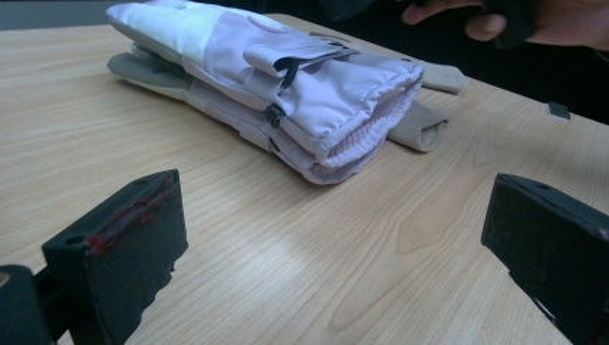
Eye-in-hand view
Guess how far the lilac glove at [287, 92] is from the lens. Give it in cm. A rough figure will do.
18 centimeters
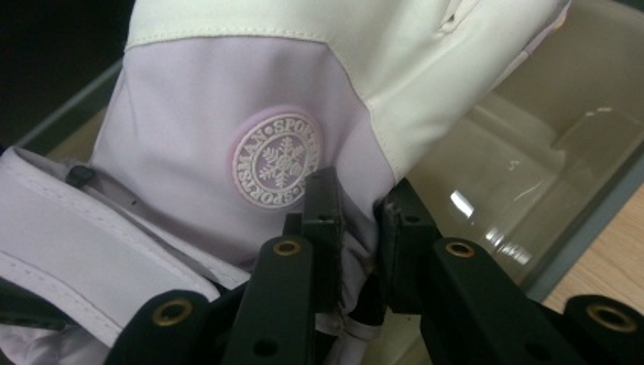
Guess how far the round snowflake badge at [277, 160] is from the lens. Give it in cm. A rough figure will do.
8 centimeters
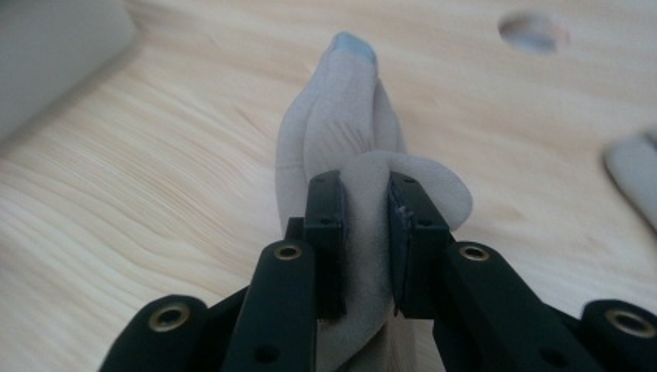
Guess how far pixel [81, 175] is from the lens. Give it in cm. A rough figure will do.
22 centimeters
